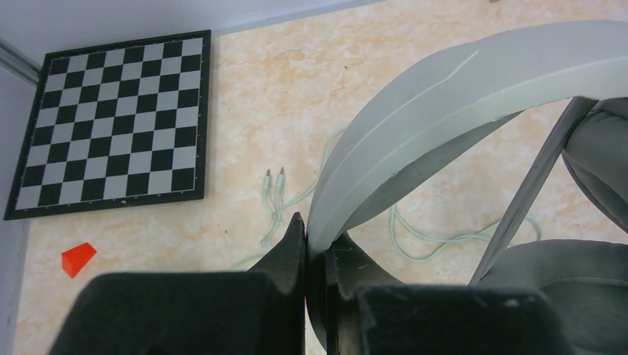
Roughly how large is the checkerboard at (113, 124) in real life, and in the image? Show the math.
True size ≈ 31.4 cm
Opposite edges: (26, 134), (207, 114)
Size in pixels = √((207 - 26)² + (134 - 114)²) = 182 px
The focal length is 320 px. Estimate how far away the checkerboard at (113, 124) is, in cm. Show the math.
Depth = focal length · true size / size in pixels = 320 · 31.4 / 182 = 55.2 cm
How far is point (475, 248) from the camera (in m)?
0.427
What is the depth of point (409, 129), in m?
0.082
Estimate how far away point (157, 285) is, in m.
0.038
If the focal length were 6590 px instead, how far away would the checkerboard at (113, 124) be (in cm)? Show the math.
Depth = focal length · true size / size in pixels = 6590 · 31.4 / 182 = 1137.0 cm
